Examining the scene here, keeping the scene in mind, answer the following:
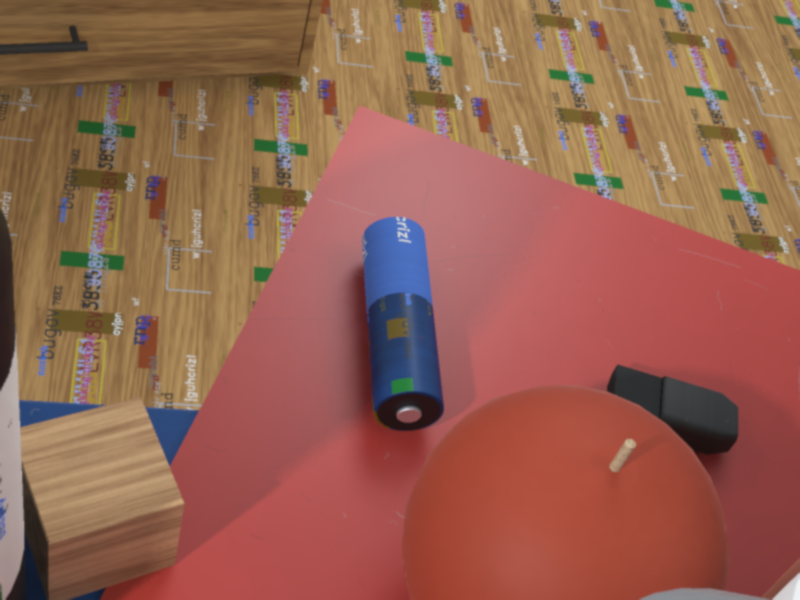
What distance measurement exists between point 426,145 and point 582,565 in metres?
0.218

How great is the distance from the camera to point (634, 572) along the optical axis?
264 millimetres

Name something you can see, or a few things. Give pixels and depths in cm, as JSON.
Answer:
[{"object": "battery", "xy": [401, 326], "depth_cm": 35.8}, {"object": "block", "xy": [98, 499], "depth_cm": 28.6}]

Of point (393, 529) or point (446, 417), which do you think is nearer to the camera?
point (393, 529)

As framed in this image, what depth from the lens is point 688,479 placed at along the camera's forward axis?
0.281m

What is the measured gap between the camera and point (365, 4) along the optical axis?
157.6 centimetres

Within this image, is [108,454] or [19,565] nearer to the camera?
[19,565]

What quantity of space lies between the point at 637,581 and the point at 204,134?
1.151m

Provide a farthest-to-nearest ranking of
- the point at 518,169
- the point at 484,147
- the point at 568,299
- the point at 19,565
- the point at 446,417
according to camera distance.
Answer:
the point at 484,147, the point at 518,169, the point at 568,299, the point at 446,417, the point at 19,565

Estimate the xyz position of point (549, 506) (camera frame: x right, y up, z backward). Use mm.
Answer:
(34, -46, -267)

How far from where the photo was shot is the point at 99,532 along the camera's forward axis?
0.283 m

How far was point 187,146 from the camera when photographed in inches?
52.54

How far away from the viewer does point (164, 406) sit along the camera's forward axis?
3.642 feet

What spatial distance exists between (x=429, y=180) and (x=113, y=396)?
2.425ft

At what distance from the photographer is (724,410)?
0.376 m

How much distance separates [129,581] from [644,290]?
207mm

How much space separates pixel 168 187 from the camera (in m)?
1.288

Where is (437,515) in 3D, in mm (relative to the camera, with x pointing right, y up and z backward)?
(9, -51, -280)
